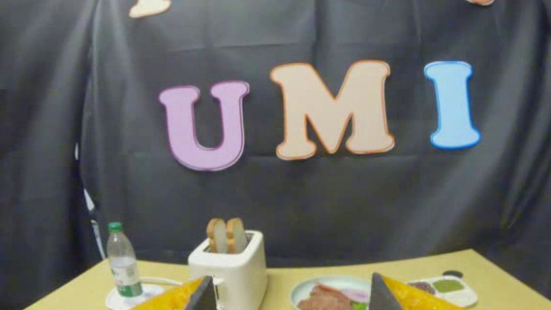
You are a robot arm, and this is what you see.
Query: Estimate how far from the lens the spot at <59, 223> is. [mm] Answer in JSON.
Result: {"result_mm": 881}
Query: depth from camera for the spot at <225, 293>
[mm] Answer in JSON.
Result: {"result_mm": 539}
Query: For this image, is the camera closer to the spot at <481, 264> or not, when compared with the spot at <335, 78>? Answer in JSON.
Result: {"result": true}
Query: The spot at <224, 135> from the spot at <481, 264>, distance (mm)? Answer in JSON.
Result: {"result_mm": 867}
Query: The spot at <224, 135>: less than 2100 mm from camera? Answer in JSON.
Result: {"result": true}
